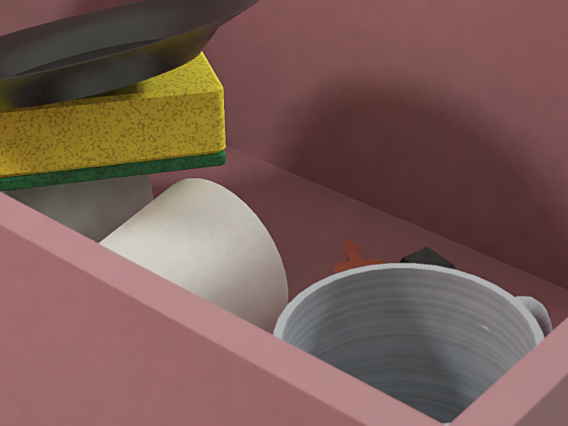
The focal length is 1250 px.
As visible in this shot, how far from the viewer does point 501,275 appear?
0.62 m

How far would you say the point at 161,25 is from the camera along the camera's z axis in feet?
1.84

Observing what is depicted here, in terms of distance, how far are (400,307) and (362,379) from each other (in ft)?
0.11

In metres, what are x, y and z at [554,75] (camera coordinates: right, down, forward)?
(0.122, -0.062, 0.561)

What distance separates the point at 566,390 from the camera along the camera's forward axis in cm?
29.9

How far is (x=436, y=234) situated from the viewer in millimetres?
652

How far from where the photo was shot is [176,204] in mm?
535

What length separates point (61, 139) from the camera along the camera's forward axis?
0.54 m

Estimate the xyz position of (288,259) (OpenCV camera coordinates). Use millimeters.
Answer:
(2, 23, 635)

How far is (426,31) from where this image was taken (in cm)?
60.0

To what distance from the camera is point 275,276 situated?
53.4 cm

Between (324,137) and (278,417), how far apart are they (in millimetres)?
386

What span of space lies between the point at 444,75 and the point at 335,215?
10.7cm

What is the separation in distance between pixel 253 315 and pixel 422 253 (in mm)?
95

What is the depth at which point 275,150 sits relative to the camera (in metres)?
0.71

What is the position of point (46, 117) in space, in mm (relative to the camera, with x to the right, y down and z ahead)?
(-100, -40, 529)
